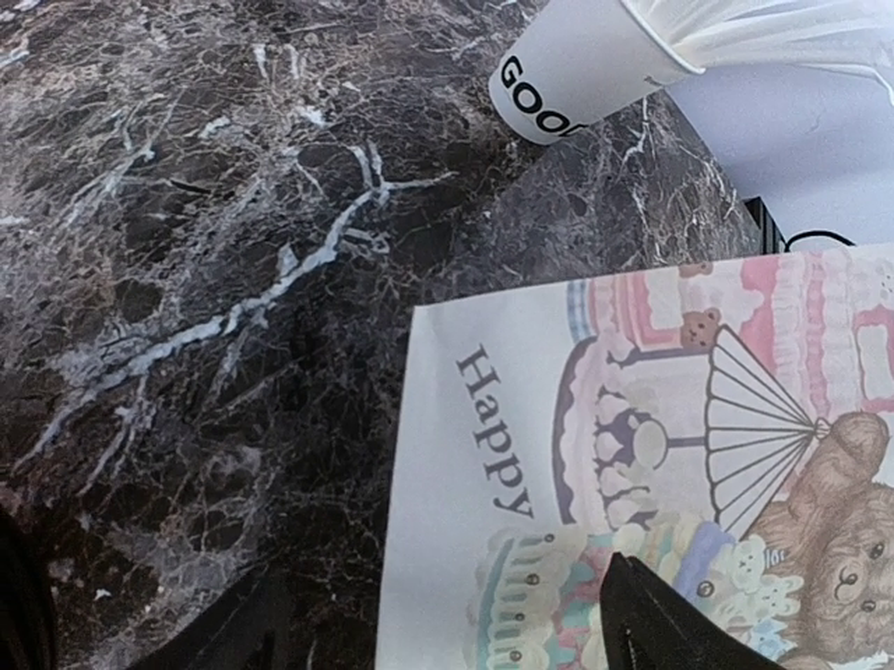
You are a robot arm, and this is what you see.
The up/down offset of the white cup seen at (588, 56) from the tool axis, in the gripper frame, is 133 millimeters up.
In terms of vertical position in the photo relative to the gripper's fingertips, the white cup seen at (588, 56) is further up.
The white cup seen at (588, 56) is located 237 millimeters from the end effector's fingertips.
